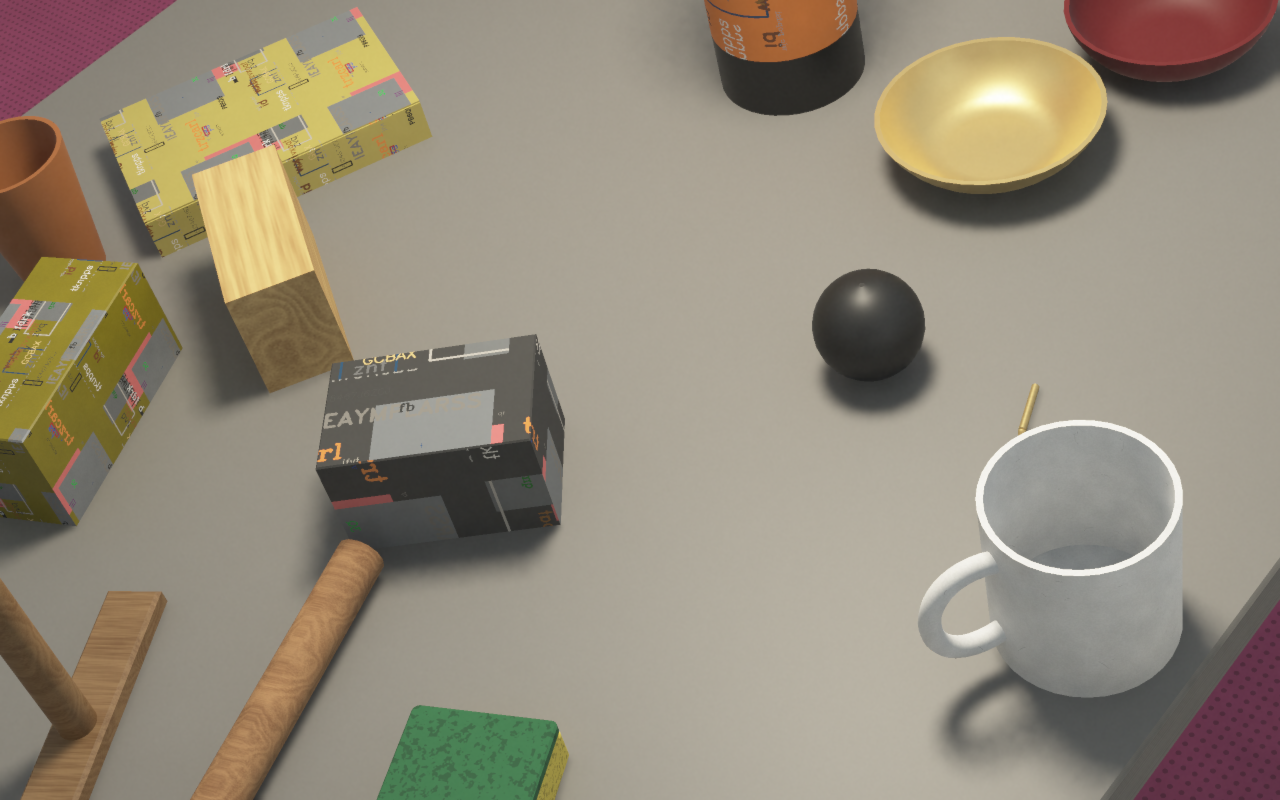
distance from camera to the book at (x=258, y=103)? [metres] Roughly is fine.
Answer:
1.22 m or so.
In this picture, how far from the camera is the cup at (x=41, y=199)? [metres] Roughly is fine.
Answer:
I'd say 1.11 m.
Pick the nearer of the bowl at (x=990, y=114) and pixel (x=551, y=768).
Answer:
Going with pixel (x=551, y=768).
Is it the case that pixel (x=864, y=203) lies farther from the camera than pixel (x=252, y=773)?
Answer:
yes
Now find how far the book at (x=258, y=103) is from the cup at (x=41, y=199). [metres] Roughly is fine.
Answer:
~0.16 m
Estimate how far from the lens pixel (x=999, y=62) is. [metres] Roughly is fine.
Answer:
Looks like 1.11 m.
So is pixel (x=1080, y=119) further from the camera than 3 m, would you say?
Answer:
no
depth of pixel (x=36, y=434)
[metres] Roughly is fine.
Answer:
Maybe 1.00 m.
